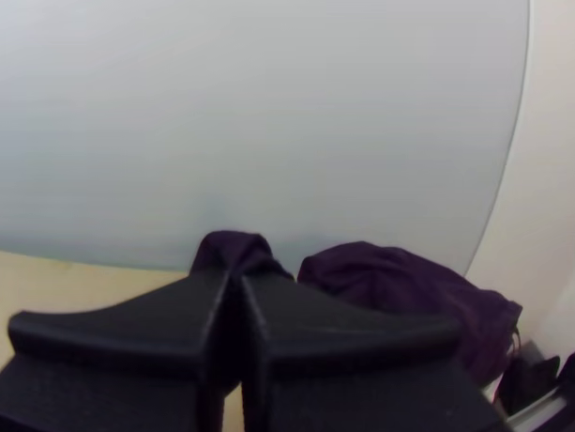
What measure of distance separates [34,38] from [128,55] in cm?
16.5

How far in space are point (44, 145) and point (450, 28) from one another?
0.71 metres

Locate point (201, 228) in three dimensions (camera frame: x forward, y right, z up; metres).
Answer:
(0.524, -0.143, -0.022)

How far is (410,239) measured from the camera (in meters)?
0.65

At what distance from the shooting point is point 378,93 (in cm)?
47.8

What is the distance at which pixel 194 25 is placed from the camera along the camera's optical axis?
37.0 cm

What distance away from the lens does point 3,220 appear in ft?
1.41

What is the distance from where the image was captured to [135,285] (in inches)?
17.73

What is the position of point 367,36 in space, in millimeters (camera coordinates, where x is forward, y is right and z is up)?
(427, 131, 267)

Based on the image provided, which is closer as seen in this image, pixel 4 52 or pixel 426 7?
pixel 4 52

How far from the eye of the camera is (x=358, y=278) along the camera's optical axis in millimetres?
322

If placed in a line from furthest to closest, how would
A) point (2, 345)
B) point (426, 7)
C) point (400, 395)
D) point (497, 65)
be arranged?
point (497, 65)
point (426, 7)
point (2, 345)
point (400, 395)

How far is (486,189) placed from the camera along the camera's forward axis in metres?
0.64

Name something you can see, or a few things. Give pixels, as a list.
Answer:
- t-shirt (236, 248)

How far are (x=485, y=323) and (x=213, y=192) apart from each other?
41.9cm

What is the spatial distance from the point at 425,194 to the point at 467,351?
412 mm

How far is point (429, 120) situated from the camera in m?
0.52

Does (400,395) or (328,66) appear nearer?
(400,395)
